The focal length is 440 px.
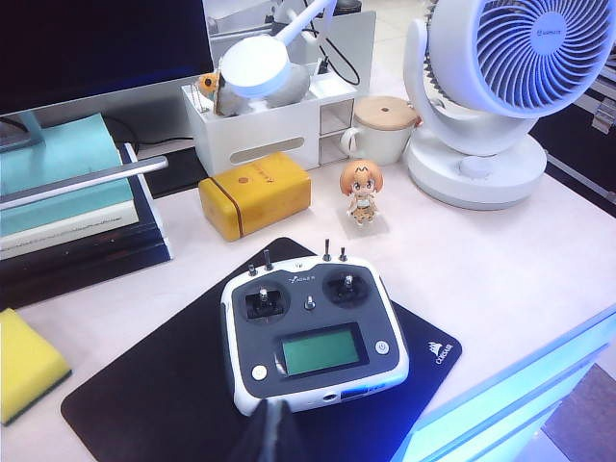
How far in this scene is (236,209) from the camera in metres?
0.558

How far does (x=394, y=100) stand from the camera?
0.730 metres

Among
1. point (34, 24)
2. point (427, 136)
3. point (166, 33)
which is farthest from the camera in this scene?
point (427, 136)

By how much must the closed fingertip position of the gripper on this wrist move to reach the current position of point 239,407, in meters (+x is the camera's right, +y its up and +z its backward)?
(-0.060, -0.120, -0.299)

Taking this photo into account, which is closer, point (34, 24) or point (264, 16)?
point (34, 24)

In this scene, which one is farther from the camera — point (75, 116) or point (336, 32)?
point (336, 32)

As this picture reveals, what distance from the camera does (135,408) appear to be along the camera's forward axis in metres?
0.418

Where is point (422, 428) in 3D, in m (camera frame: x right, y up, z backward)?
(0.105, -0.195, -0.435)

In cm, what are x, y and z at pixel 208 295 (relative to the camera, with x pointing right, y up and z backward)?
(-12.8, -7.6, -52.0)

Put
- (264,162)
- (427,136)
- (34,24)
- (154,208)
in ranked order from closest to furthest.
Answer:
(34,24) → (154,208) → (264,162) → (427,136)

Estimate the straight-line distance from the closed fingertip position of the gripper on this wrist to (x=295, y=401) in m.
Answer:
0.316

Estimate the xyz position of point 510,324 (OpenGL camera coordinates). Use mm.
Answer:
(221, -106, -500)

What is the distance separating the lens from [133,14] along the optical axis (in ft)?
1.565

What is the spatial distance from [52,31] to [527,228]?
0.629m

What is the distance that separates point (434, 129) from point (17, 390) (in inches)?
23.17

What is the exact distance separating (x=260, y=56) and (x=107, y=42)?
0.201 m

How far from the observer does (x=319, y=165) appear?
725 millimetres

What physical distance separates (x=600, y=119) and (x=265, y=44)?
69.32 inches

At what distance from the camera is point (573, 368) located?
0.650 meters

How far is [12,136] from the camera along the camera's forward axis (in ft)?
1.891

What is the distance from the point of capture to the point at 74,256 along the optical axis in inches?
20.23

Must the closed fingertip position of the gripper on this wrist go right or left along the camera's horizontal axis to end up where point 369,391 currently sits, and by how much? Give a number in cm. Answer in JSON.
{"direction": "right", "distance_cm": 5.8}

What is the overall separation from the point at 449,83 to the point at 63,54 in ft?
1.467

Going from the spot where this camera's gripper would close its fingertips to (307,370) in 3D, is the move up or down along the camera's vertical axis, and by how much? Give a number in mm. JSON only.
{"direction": "down", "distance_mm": 89}

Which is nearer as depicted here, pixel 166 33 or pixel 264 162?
pixel 166 33

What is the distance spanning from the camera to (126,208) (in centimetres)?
53.4

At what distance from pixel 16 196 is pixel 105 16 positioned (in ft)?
0.726
